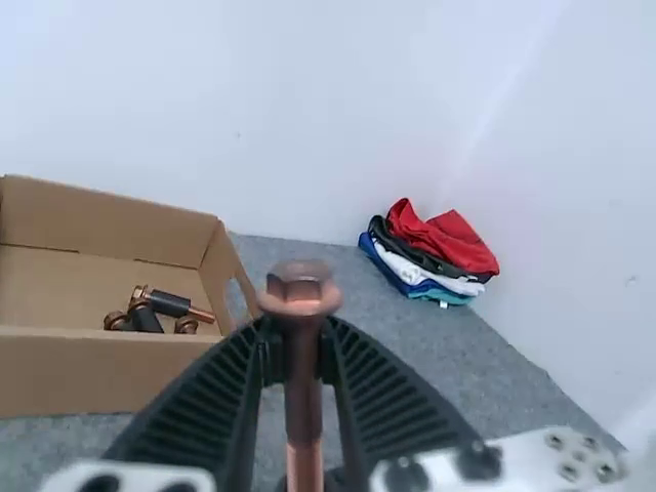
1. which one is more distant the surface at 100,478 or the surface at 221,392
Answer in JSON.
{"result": "surface at 221,392"}
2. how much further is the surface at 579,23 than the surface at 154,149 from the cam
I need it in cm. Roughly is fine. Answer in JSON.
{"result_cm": 16}
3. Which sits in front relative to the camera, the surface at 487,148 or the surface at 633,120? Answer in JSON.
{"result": "surface at 633,120"}
